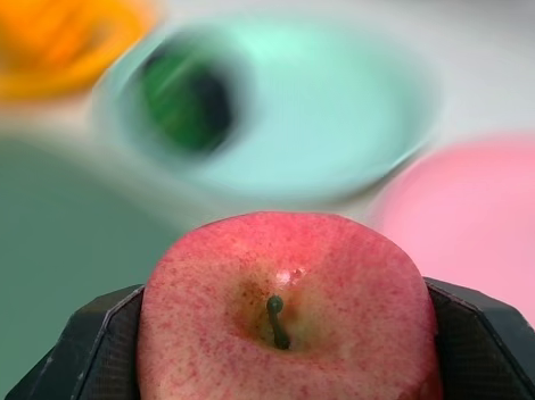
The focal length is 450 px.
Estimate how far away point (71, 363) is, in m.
0.065
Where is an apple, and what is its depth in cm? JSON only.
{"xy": [289, 376], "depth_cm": 7.4}
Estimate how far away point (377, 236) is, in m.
0.097
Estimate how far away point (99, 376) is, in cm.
6.7
